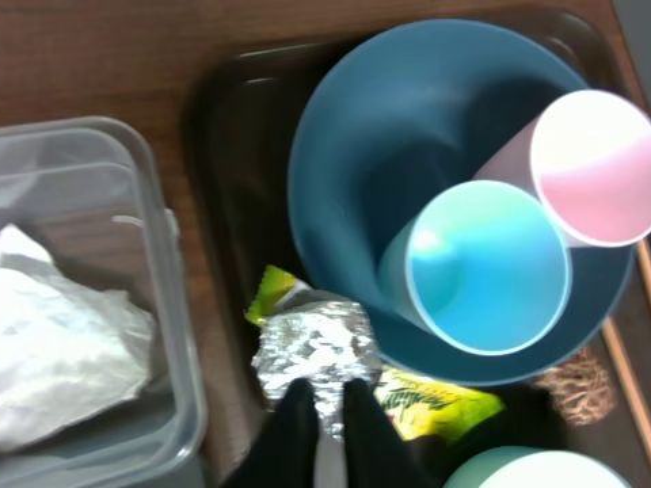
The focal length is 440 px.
1. If a loop walks image rows from top to bottom, which of the yellow wrapper at (x=430, y=407) or the light blue cup at (x=476, y=259) does it hit last?
The yellow wrapper
2. If a pointer landed on the light blue cup at (x=476, y=259) when it was meant for the pinkish-white cup at (x=587, y=160), which direction would correct it, right or left?
Right
3. Does the light blue cup at (x=476, y=259) appear somewhere other than left of the photo's centre?
Yes
4. If the yellow wrapper at (x=430, y=407) and the pinkish-white cup at (x=587, y=160) exchange spots in this image, where does the yellow wrapper at (x=430, y=407) sit relative to the pinkish-white cup at (x=587, y=160), left or right?
Right
5. Which way should the gripper drift, left or right, to bump into the yellow wrapper at (x=430, y=407)?
Right
